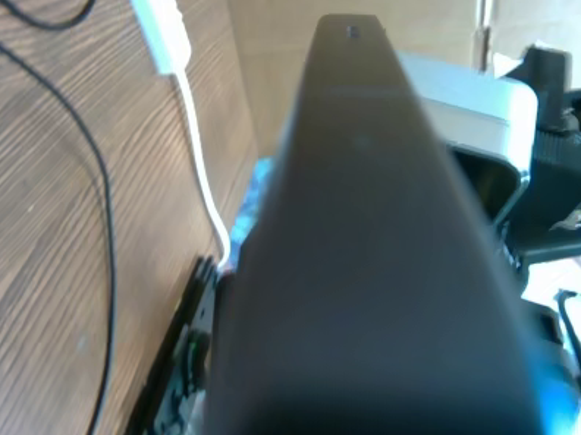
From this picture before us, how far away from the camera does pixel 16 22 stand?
0.344m

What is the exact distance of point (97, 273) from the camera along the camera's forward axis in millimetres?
419

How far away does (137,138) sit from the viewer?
50.4cm

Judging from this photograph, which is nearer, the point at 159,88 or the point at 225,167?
the point at 159,88

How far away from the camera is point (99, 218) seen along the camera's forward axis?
0.427 meters

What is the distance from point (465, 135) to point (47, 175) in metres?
0.341

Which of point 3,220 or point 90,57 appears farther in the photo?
point 90,57

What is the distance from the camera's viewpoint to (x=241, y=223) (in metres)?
0.850

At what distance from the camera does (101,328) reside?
41.8 cm

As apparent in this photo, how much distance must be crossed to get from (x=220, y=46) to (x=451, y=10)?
39.4 cm

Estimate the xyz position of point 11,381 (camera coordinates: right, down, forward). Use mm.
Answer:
(-184, 109, 314)

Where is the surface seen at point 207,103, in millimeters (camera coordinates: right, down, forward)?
(-122, -169, 716)

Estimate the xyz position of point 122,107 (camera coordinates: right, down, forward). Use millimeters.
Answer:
(-166, -108, 479)

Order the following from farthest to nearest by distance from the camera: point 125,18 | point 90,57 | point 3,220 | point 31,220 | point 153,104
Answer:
point 153,104, point 125,18, point 90,57, point 31,220, point 3,220

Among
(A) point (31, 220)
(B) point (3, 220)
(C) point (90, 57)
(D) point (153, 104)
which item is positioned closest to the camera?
(B) point (3, 220)

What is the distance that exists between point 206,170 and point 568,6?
0.658 meters

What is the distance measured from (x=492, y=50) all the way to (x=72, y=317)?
31.30 inches

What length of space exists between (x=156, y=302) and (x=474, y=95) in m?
0.470

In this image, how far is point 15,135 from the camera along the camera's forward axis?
33.3 cm

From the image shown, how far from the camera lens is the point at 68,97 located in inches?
15.60

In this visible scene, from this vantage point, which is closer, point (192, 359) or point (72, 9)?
point (72, 9)

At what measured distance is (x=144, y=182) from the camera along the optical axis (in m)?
0.516
